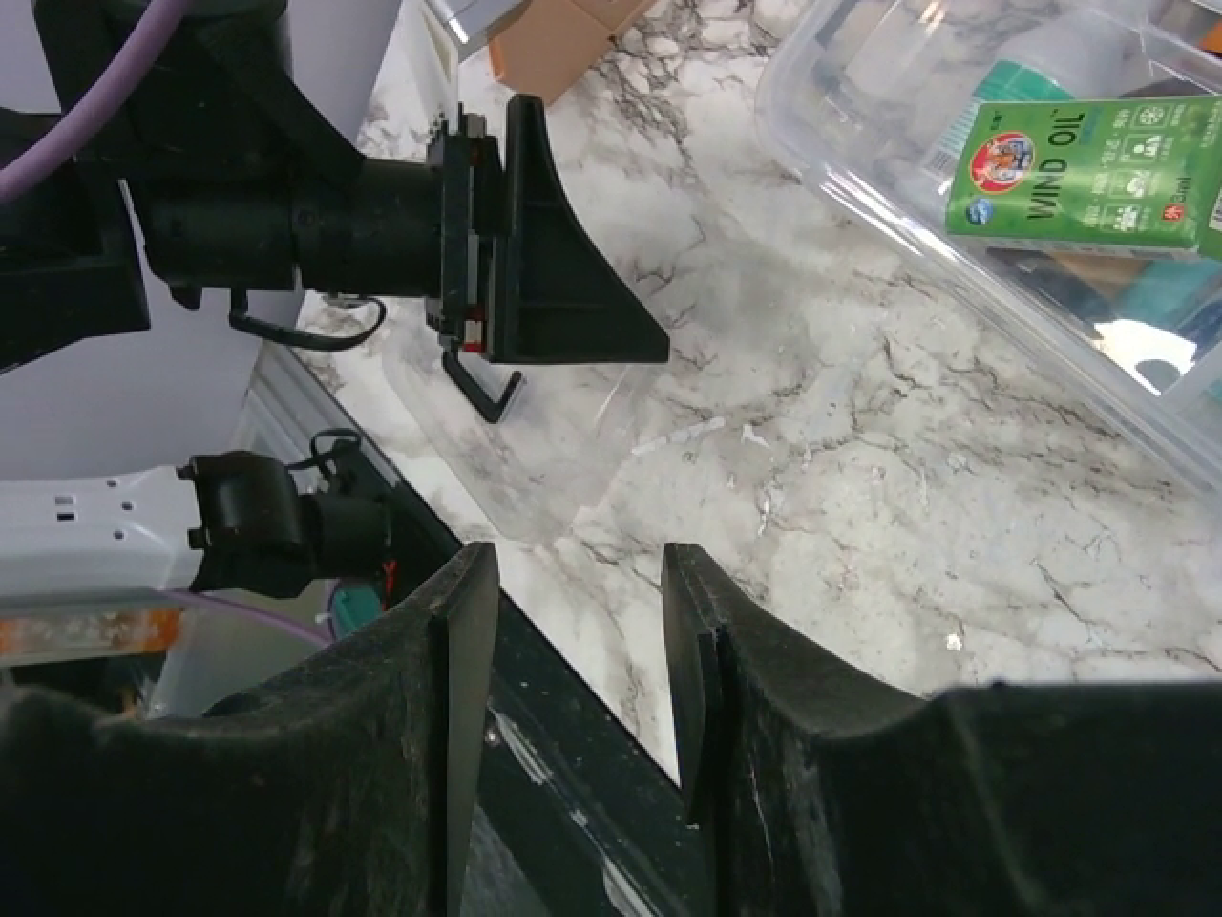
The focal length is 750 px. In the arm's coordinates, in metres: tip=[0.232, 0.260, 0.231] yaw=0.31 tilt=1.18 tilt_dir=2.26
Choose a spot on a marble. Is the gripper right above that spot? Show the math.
Marble: pixel (863, 449)
Going straight down, the gripper lands at: (941, 559)
Error right in the image ~ -0.030 m
Error up in the image ~ 0.048 m
Image right, in the arm's axes = (cos(yaw), sin(yaw)) = (cos(0.31), sin(0.31)) = (0.952, 0.305)
Image up, in the arm's axes = (-sin(yaw), cos(yaw)) = (-0.305, 0.952)
Move = error right * image right + error up * image up = -0.030 * (0.952, 0.305) + 0.048 * (-0.305, 0.952) = (-0.043, 0.037) m
New position = tip + move = (0.232, 0.260) + (-0.043, 0.037) = (0.189, 0.297) m
Distance to move = sqrt((-0.043)**2 + 0.037**2) = 0.057 m
Lined up (within 0.02 m)? 0.057 >= 0.02, so no
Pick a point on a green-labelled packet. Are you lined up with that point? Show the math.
Green-labelled packet: pixel (1117, 176)
Going straight down, the gripper lands at: (941, 559)
Error right in the image ~ 0.087 m
Error up in the image ~ 0.084 m
Image right, in the arm's axes = (cos(yaw), sin(yaw)) = (cos(0.31), sin(0.31)) = (0.952, 0.305)
Image up, in the arm's axes = (-sin(yaw), cos(yaw)) = (-0.305, 0.952)
Move = error right * image right + error up * image up = 0.087 * (0.952, 0.305) + 0.084 * (-0.305, 0.952) = (0.057, 0.107) m
New position = tip + move = (0.232, 0.260) + (0.057, 0.107) = (0.289, 0.367) m
Distance to move = sqrt(0.057**2 + 0.107**2) = 0.121 m
Lined up (within 0.02 m)? 0.121 >= 0.02, so no
